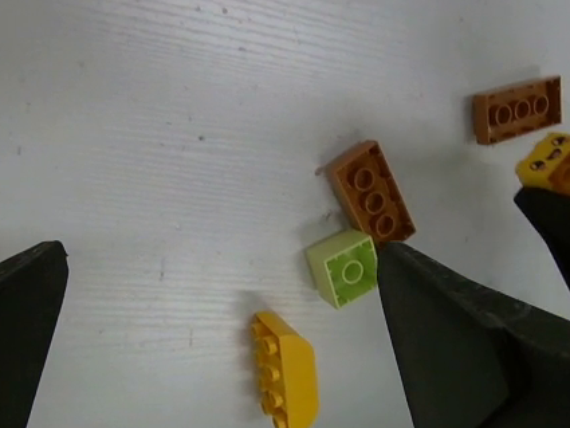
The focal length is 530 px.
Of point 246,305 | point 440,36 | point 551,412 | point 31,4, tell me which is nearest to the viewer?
point 551,412

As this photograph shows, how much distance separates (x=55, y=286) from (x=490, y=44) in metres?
0.295

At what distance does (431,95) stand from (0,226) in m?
0.245

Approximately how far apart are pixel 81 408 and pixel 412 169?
0.228 metres

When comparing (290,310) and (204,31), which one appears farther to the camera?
(290,310)

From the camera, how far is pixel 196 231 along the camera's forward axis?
0.269m

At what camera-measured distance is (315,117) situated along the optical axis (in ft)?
0.939

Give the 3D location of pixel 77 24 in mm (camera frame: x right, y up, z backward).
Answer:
(-92, 84, -222)

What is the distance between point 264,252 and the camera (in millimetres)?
290

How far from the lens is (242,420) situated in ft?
1.008

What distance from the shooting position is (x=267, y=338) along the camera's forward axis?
27.5 cm

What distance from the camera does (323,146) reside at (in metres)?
0.292

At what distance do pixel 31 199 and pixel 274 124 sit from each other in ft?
0.412

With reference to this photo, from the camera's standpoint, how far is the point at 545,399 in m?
0.073

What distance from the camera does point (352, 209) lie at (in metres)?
0.295

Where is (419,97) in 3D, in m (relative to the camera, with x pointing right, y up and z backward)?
(0.078, 0.069, -0.314)

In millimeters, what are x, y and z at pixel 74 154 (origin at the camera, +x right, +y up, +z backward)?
(-97, 27, -233)

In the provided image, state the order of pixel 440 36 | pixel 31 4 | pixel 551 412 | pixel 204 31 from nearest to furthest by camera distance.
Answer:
pixel 551 412 → pixel 31 4 → pixel 204 31 → pixel 440 36

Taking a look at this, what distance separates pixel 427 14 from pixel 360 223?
12.7 centimetres

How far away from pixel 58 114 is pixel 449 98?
0.225 m

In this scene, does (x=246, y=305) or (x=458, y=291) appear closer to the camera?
(x=458, y=291)

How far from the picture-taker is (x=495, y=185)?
1.172 feet

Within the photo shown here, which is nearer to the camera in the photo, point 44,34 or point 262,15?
point 44,34
